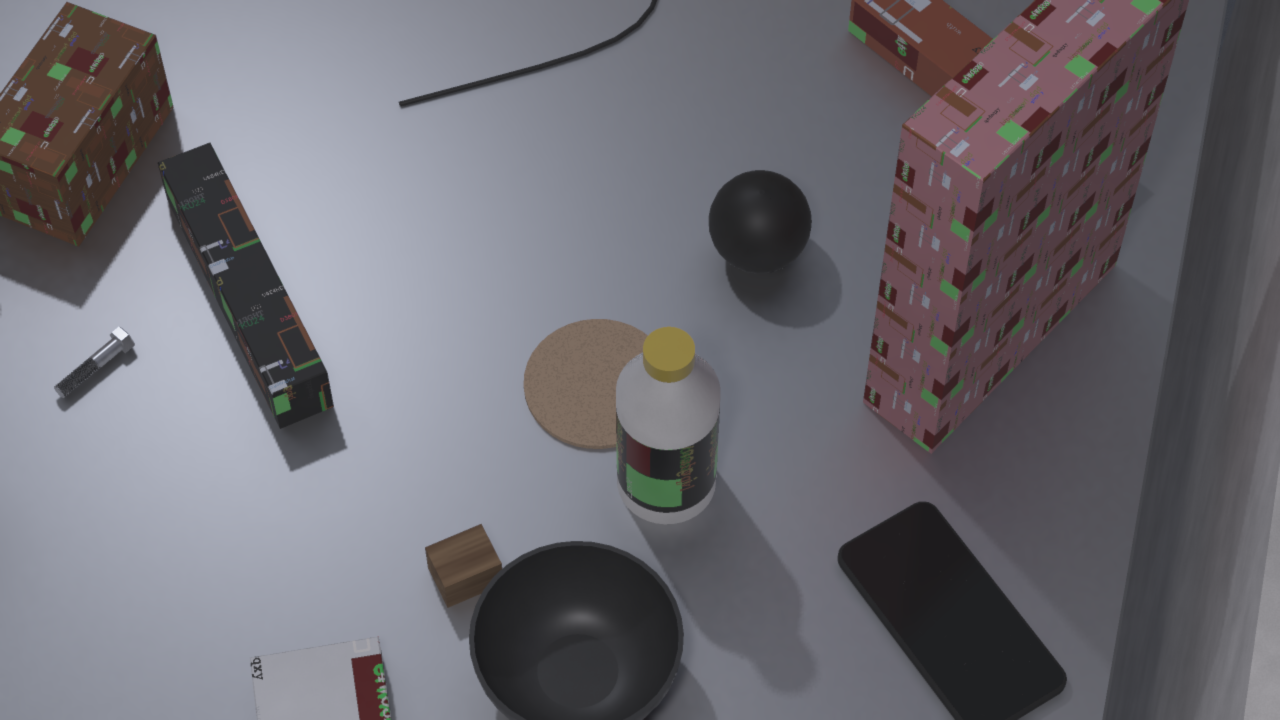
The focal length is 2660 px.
Measured from the camera, the box at pixel (78, 121) is 1.7 m away.
The direct distance between the phone at pixel (951, 617) and the box at pixel (78, 121) works out to 0.6 m.
The distance between the lens and point (246, 110) is 1.8 m.
The depth of the phone at pixel (951, 617) is 1.6 m.
The vector from point (520, 715) to the block at pixel (463, 564) has a length of 0.1 m.
Ranking point (1272, 22) and point (520, 715) by depth, the farther comes out as point (1272, 22).
The photo places the coaster at pixel (580, 380) at a depth of 1.7 m.
